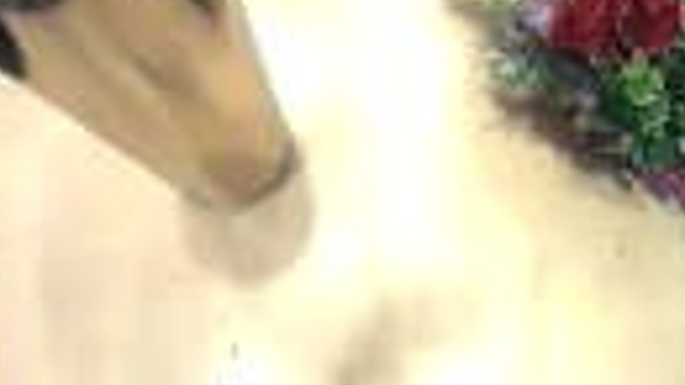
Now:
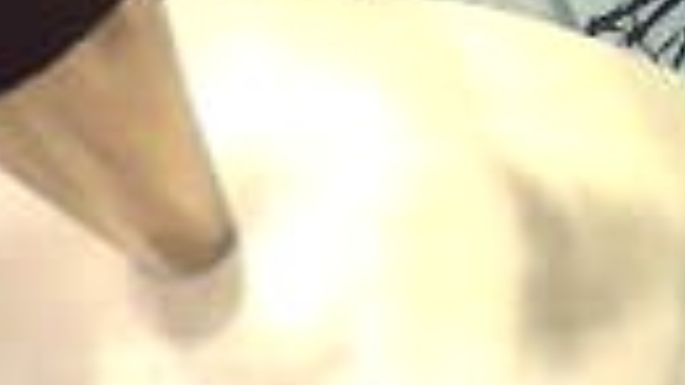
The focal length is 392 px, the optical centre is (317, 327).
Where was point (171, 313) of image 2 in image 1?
[232, 249]
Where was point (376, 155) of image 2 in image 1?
[447, 53]
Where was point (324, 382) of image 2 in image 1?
[413, 314]
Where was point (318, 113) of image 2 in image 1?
[374, 15]
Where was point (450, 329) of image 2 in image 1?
[556, 244]
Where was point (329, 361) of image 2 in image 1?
[418, 288]
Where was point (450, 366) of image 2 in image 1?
[559, 288]
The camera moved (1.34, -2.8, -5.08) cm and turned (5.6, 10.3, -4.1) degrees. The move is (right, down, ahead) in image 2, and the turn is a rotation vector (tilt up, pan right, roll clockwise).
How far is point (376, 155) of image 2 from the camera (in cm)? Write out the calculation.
Match in image 1: (447, 53)
Lens distortion: too large to triangulate
Depth ≈ 38.9 cm
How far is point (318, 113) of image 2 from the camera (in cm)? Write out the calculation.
Match in image 1: (374, 15)
Lens distortion: too large to triangulate
Depth ≈ 38.7 cm
